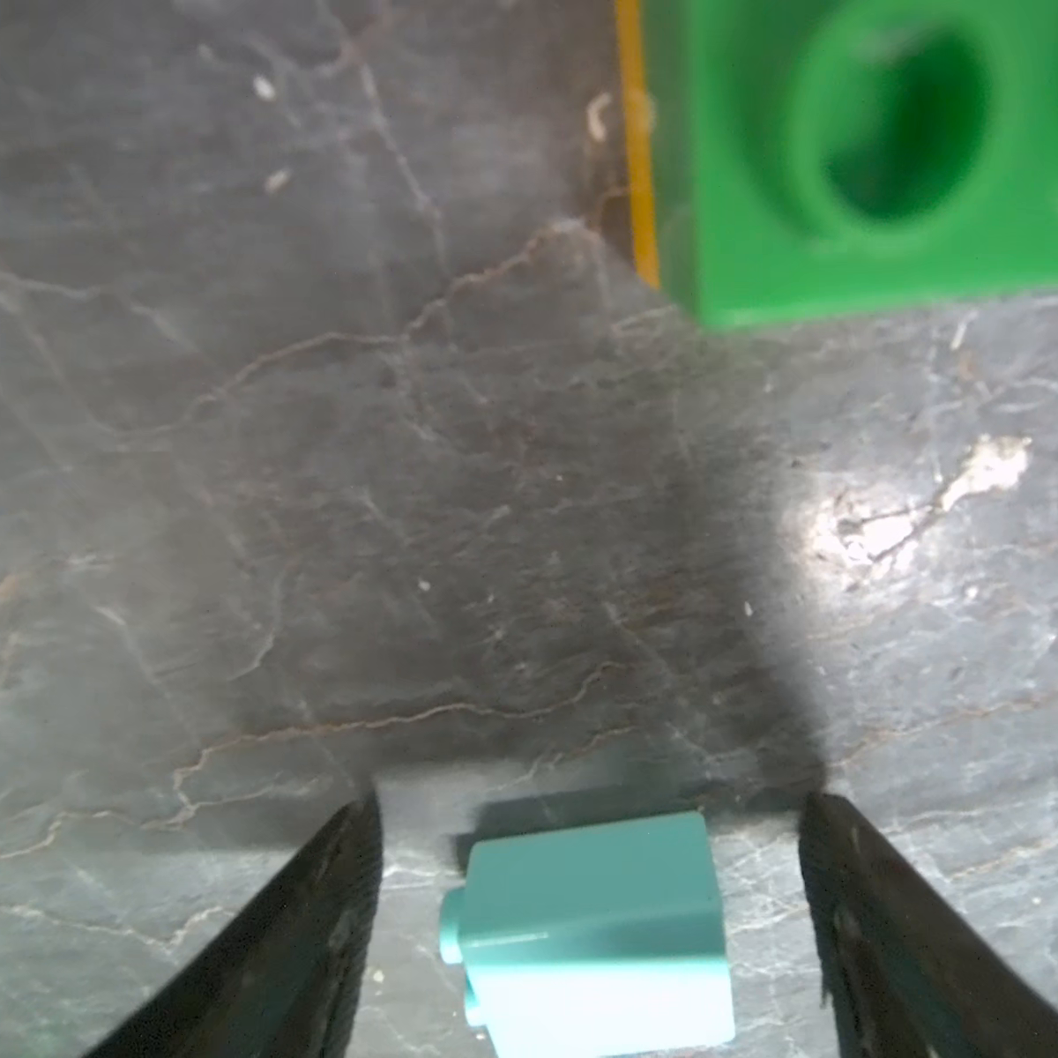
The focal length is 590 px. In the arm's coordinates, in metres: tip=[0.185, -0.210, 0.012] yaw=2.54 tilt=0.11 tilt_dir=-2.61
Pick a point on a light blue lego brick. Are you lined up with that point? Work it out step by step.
Light blue lego brick: pixel (595, 924)
Spot straight below the gripper: (592, 841)
Offset right in the picture ≈ 0.000 m
Offset up in the picture ≈ -0.001 m
Picture right, in the arm's axes = (cos(yaw), sin(yaw)) = (cos(2.54), sin(2.54)) = (-0.824, 0.566)
Picture up, in the arm's axes = (-sin(yaw), cos(yaw)) = (-0.566, -0.824)
Move = offset right · picture right + offset up · picture up = 0.000 · (-0.824, 0.566) + (-0.001) · (-0.566, -0.824) = (0.001, 0.001) m
Goal = tip + move = (0.185, -0.210) + (0.001, 0.001) = (0.186, -0.209) m
Distance to move = √(0.001² + 0.001²) = 0.001 m
Lined up (within 0.02 m)? 0.001 < 0.02, so yes
